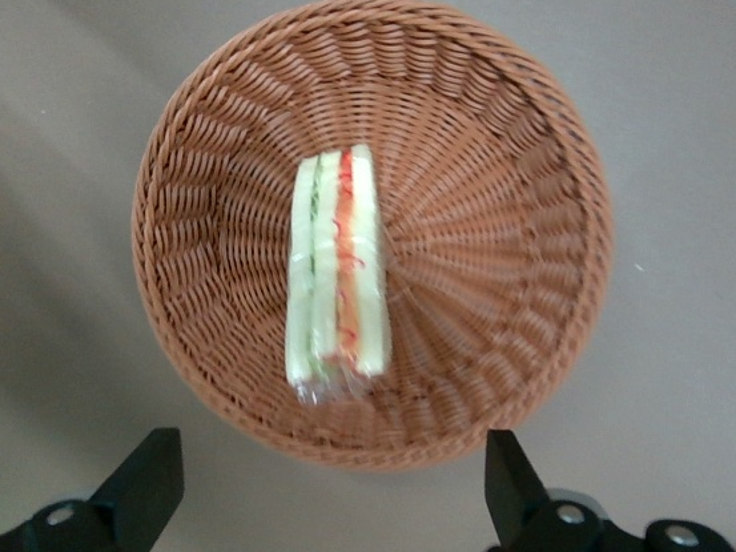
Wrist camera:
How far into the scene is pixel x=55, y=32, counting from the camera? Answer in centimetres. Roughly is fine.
about 35 centimetres

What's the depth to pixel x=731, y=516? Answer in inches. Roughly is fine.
about 16 inches

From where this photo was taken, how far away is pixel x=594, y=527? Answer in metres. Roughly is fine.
about 0.10 metres

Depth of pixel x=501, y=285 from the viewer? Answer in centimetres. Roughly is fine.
about 35 centimetres

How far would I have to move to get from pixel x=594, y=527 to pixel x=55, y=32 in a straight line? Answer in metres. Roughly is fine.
about 0.42 metres

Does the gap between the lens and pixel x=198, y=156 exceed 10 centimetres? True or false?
true

